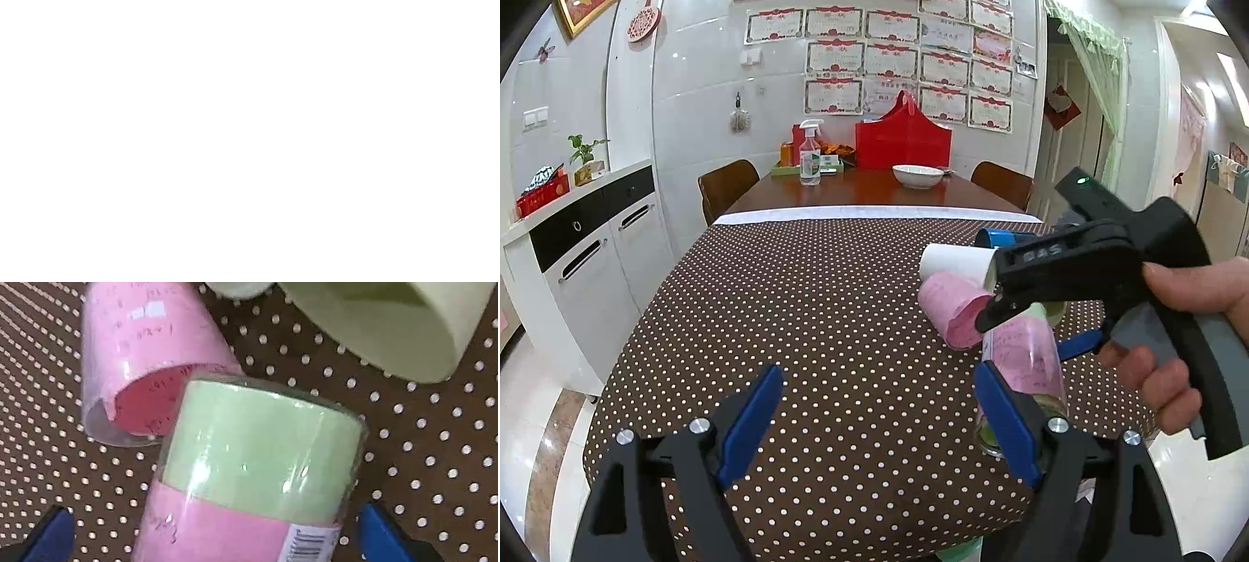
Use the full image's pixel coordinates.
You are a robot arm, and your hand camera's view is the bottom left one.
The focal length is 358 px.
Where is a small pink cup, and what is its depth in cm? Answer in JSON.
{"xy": [144, 352], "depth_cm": 12.4}
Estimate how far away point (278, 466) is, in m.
0.092
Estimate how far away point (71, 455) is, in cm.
20.7
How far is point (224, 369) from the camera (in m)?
0.128
